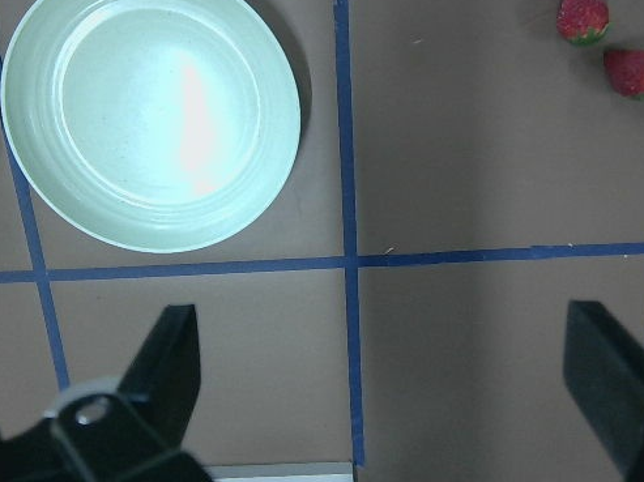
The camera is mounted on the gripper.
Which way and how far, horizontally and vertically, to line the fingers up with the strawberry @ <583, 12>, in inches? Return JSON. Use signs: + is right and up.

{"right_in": 5.5, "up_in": 3.4}

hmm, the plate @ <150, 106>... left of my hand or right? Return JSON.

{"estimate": "left"}

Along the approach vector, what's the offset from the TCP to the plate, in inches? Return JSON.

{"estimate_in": 10.7}

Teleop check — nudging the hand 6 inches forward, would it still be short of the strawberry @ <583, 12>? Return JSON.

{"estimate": true}

